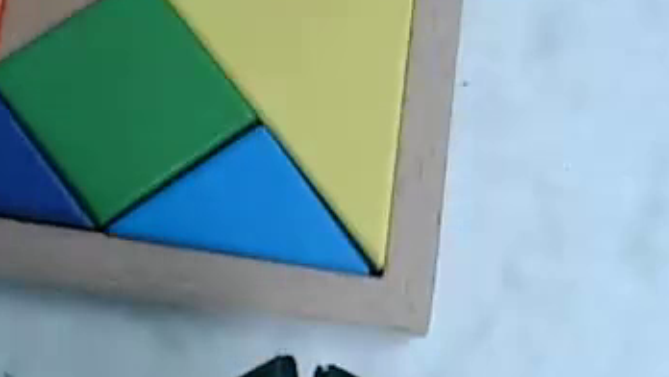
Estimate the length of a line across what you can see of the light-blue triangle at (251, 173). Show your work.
Physical size ≈ 2.5 cm
Opposite edges: (238, 254), (259, 126)
Size in pixels = √((259 - 238)² + (254 - 126)²) = 130 px
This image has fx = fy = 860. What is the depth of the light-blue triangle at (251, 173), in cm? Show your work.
Depth = focal length · physical size / size in pixels = 860 · 2.5 / 130 = 16.5 cm
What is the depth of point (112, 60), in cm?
16.3
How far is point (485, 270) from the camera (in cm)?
17.0
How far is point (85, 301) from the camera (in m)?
0.160
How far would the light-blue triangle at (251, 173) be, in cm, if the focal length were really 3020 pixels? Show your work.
Depth = focal length · physical size / size in pixels = 3020 · 2.5 / 130 = 58.1 cm
